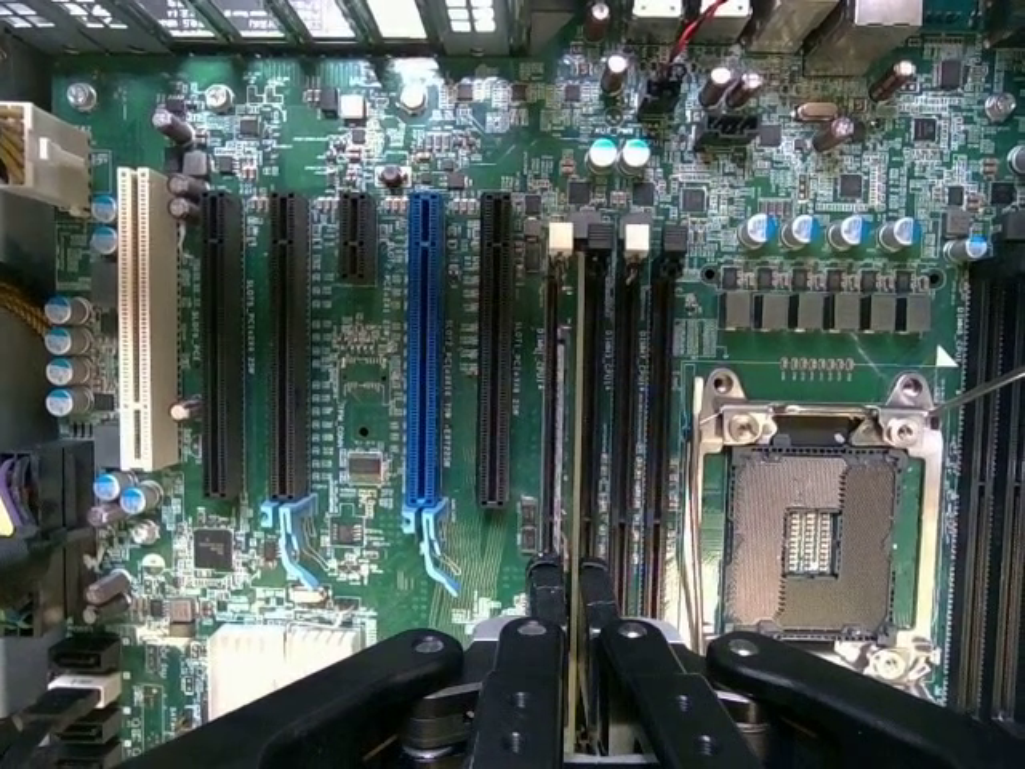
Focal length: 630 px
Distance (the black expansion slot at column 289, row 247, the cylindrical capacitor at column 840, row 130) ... 15.9 cm.
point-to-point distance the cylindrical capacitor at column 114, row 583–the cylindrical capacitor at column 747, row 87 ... 23.5 cm.
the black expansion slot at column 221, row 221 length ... 8.9 cm.
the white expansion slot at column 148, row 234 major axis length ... 8.4 cm.
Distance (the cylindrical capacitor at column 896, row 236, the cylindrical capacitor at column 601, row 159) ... 8.6 cm.
